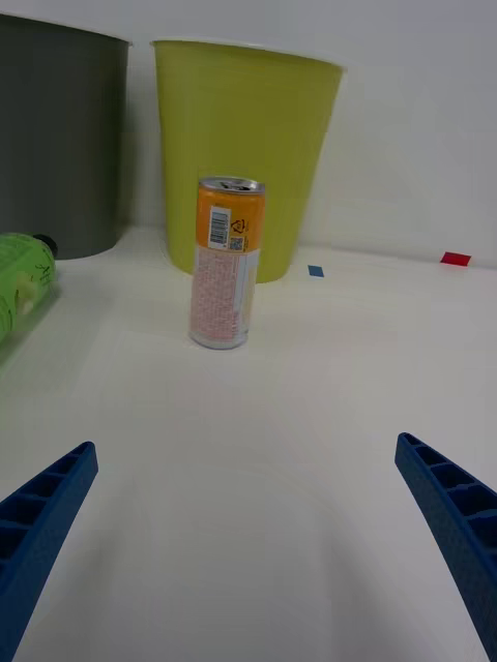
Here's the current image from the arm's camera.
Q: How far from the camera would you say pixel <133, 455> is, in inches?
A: About 9.5 inches.
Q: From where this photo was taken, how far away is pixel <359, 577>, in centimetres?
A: About 19.5 centimetres.
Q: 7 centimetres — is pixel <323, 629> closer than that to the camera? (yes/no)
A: No.
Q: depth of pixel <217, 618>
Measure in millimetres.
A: About 173 millimetres.
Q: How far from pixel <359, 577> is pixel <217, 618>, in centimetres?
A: About 7.1 centimetres.
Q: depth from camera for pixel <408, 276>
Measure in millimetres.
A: About 573 millimetres.
